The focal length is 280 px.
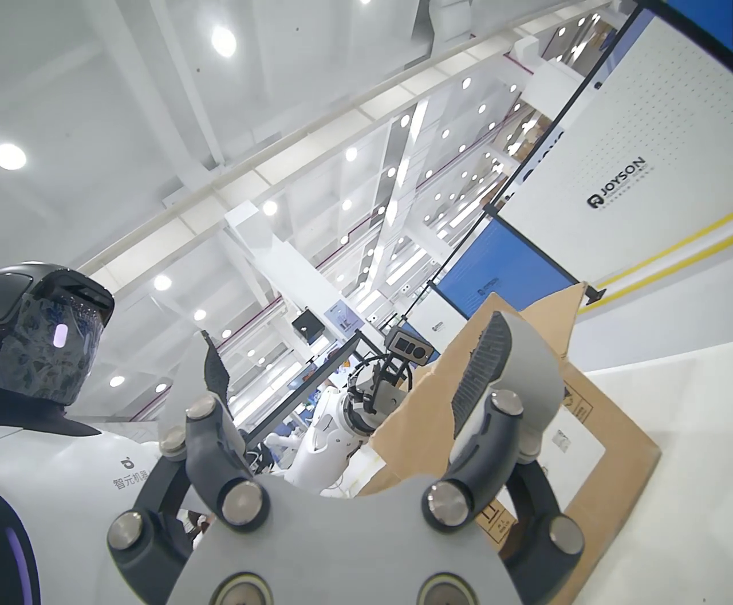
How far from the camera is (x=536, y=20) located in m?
4.551

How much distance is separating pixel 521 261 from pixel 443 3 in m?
4.180

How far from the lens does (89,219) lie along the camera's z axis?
3105mm

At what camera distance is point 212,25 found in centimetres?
243.4

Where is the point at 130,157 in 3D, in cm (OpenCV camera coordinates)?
(-259.9, -163.5, 296.6)

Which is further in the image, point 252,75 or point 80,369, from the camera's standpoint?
point 252,75

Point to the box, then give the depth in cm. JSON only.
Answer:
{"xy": [579, 412], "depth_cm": 32.1}

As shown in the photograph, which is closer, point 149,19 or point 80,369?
point 80,369

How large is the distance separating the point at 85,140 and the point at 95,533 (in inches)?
151.51

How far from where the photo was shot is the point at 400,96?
13.522ft

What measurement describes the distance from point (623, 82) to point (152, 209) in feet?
15.560

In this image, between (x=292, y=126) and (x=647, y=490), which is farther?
(x=292, y=126)

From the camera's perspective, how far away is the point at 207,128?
10.196ft

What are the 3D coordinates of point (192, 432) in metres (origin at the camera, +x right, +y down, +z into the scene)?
(-0.044, 0.034, 0.071)

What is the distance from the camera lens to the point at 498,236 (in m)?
2.486

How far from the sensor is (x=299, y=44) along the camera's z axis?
309.1cm

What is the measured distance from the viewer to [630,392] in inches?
16.15

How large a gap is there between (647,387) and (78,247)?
16.082 ft
